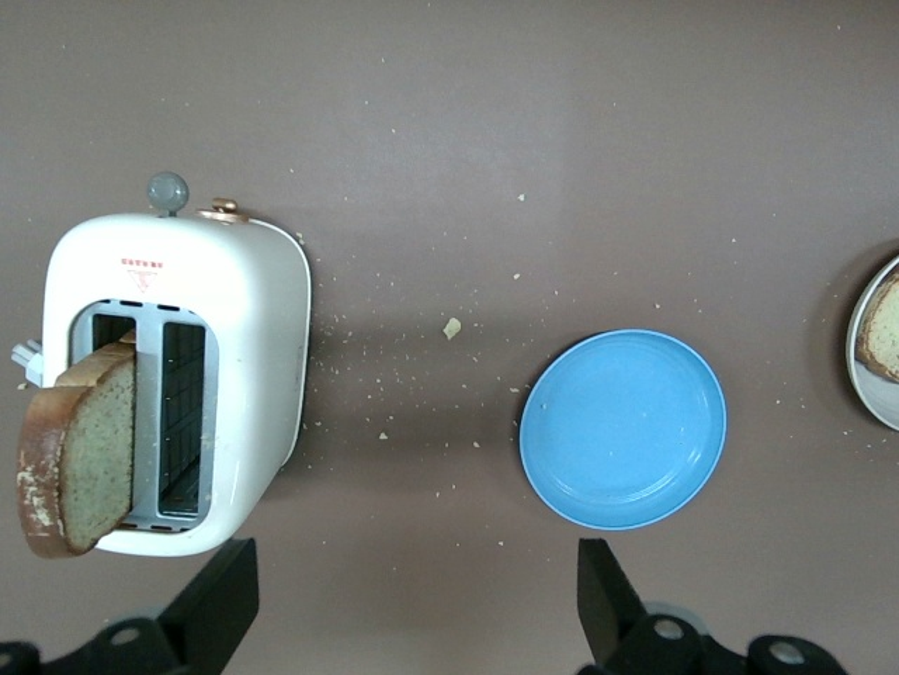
1. Getting the blue plate at (x=624, y=429) to the toaster means moving it which way on screen, right or left?
[a] right [b] left
[b] left
2. Assess: is the blue plate at (x=624, y=429) too wide for a finger spread of 100 millimeters?
[a] Yes [b] No
[a] Yes
3. To bring the blue plate at (x=624, y=429) over to the toaster, does the robot need to move it down or up in the image?
[a] down [b] up
[b] up
4. Does moving the toaster to where the blue plate at (x=624, y=429) is mean moving it farther from the camera or closer to the camera?
[a] farther [b] closer
[a] farther
